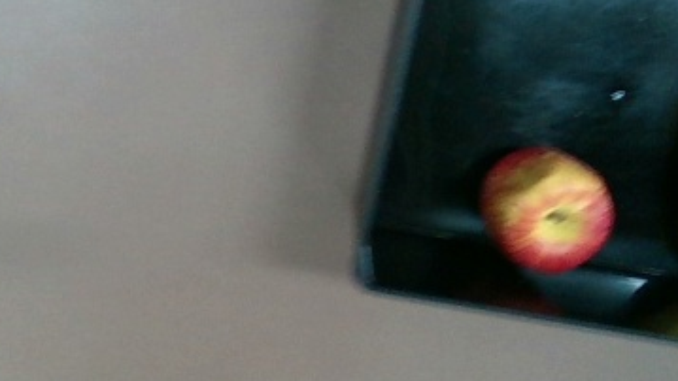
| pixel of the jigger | Jigger not visible. |
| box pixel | (412,104) |
